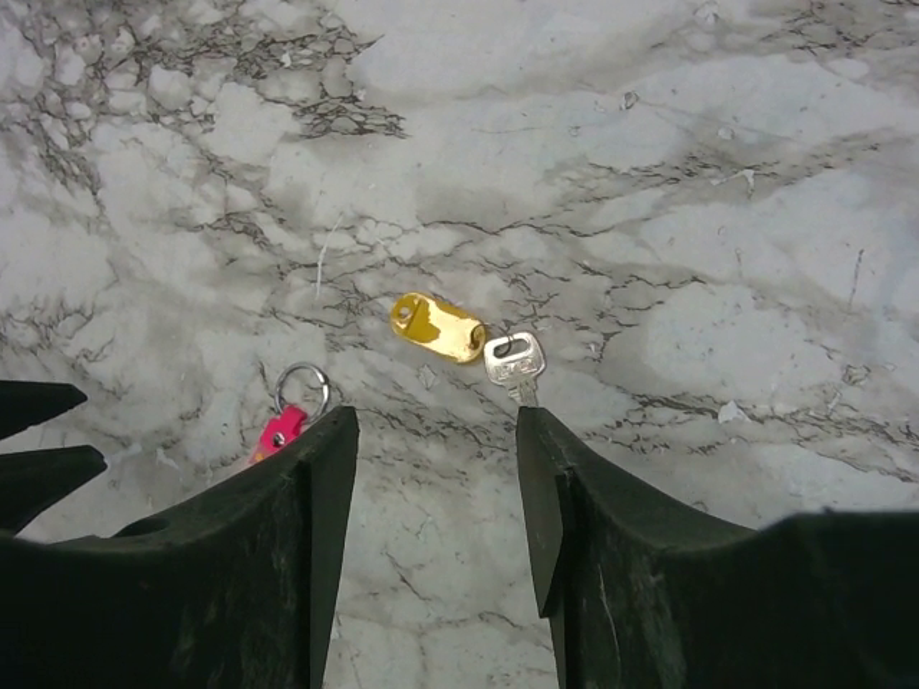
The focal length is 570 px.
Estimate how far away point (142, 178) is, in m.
0.33
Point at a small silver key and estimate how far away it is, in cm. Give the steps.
Position in the image: (514, 372)
Endpoints: (514, 333), (514, 399)
Size in pixels = 399 - 333 = 66 px
Physical size: about 2.8 cm
Distance from the camera = focal length * physical size / size in pixels = 570 * 2.8 / 66 = 24.2 cm
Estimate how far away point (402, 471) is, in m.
0.25
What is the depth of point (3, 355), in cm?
35.4
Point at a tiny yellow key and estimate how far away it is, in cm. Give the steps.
Position in the image: (432, 323)
Endpoints: (428, 348), (448, 304)
Size in pixels = sqrt((448 - 428)^2 + (348 - 304)^2) = 48 px
Physical size: about 2.1 cm
Distance from the camera = focal length * physical size / size in pixels = 570 * 2.1 / 48 = 24.9 cm
